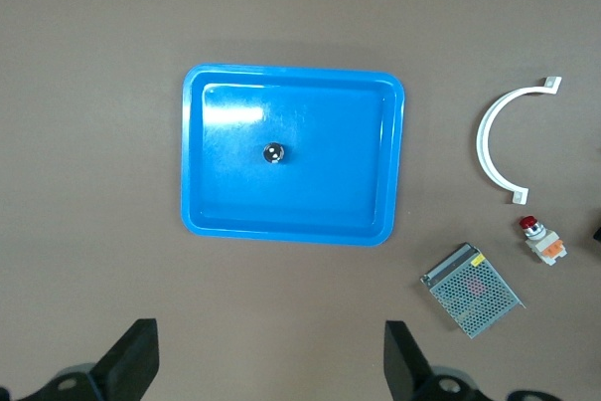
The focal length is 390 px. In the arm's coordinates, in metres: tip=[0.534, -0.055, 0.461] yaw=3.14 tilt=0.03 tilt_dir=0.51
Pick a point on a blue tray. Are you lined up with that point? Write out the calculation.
Blue tray: at (292, 231)
Going straight down, the gripper lands at: (296, 205)
Offset right in the image ≈ -0.007 m
Offset up in the image ≈ -0.039 m
Image right, in the arm's axes = (cos(yaw), sin(yaw)) = (cos(3.14), sin(3.14)) = (-1.000, 0.002)
Image up, in the arm's axes = (-sin(yaw), cos(yaw)) = (-0.002, -1.000)
Move = offset right × image right + offset up × image up = -0.007 × (-1.000, 0.002) + (-0.039) × (-0.002, -1.000) = (0.007, 0.039) m
Goal = tip + move = (0.534, -0.055) + (0.007, 0.039) = (0.541, -0.016) m
Distance to move = √(0.007² + 0.039²) = 0.040 m
Lined up (within 0.02 m)? 0.040 ≥ 0.02, so no
